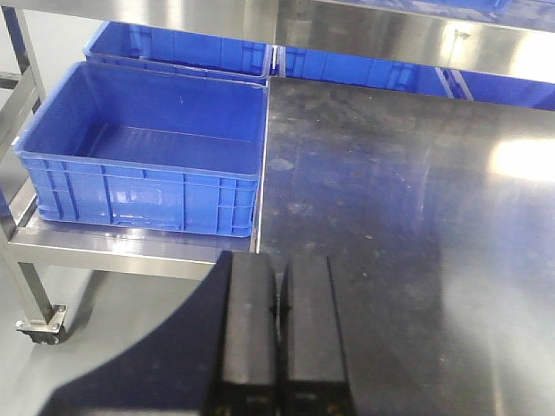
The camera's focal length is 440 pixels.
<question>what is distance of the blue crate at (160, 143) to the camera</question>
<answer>104.2 centimetres</answer>
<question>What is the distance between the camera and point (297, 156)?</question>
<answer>44.6 centimetres</answer>
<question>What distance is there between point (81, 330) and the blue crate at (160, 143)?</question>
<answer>51.3 centimetres</answer>
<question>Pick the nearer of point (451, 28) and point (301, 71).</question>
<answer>point (451, 28)</answer>
